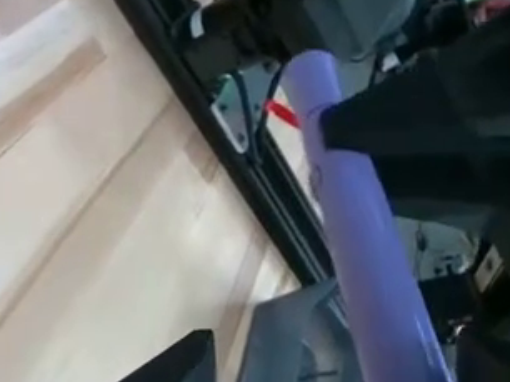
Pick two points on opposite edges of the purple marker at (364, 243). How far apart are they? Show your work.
Actual span ≈ 1.6 cm
Endpoints: (332, 255), (397, 232)
Span in pixels = √((397 - 332)² + (255 - 232)²) = 69 px
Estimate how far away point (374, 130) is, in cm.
14.2
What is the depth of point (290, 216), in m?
0.572
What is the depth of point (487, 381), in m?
0.094
